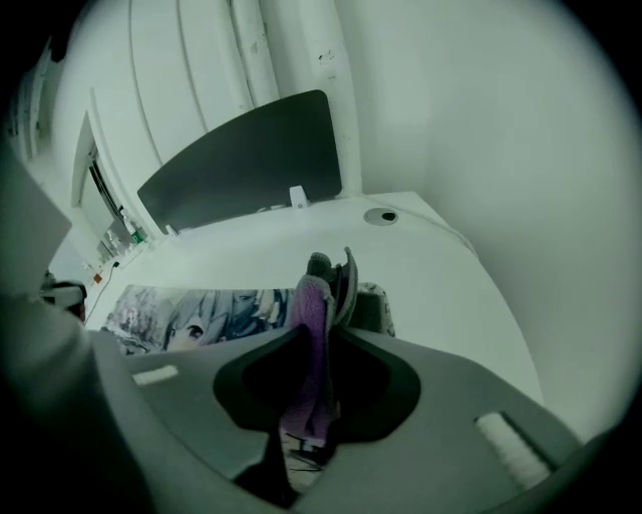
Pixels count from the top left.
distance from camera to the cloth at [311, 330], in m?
About 0.097m
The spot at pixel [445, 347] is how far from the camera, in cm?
About 10.3cm
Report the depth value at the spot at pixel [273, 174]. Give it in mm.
About 338mm
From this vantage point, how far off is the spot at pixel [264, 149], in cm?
About 29.6cm
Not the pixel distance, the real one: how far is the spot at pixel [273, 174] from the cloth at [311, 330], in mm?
About 361mm
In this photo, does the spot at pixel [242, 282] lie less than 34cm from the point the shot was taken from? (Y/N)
Y
